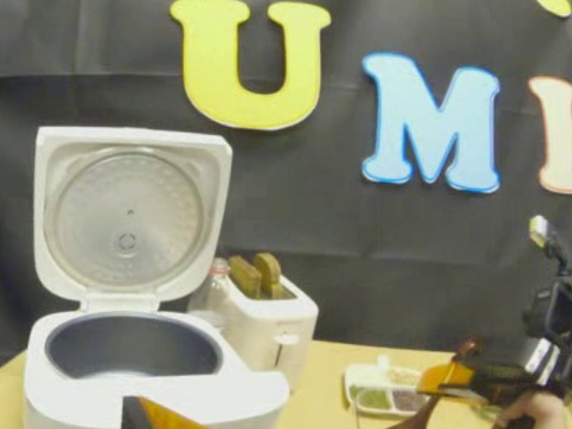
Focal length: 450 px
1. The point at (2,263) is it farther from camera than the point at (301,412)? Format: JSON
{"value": true}
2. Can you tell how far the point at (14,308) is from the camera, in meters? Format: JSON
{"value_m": 0.947}
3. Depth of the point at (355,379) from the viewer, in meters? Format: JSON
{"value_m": 0.750}
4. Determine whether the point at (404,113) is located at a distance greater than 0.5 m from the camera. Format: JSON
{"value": true}
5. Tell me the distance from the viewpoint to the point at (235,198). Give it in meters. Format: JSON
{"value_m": 0.975}
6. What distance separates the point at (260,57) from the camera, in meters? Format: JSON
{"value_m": 0.949}
